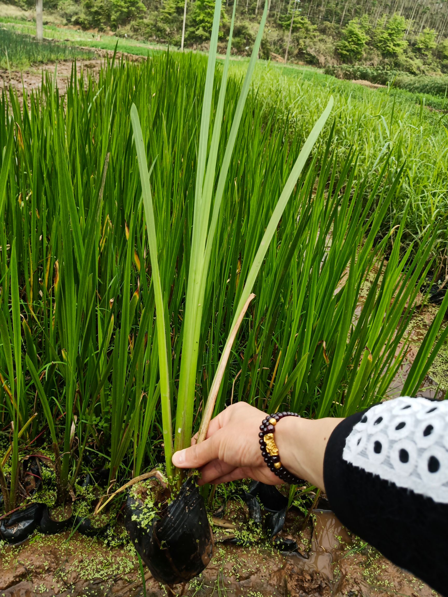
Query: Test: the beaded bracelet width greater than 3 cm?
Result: yes
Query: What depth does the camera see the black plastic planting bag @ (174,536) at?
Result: 45.1 cm
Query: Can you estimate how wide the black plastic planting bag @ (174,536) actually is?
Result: 8.3 cm
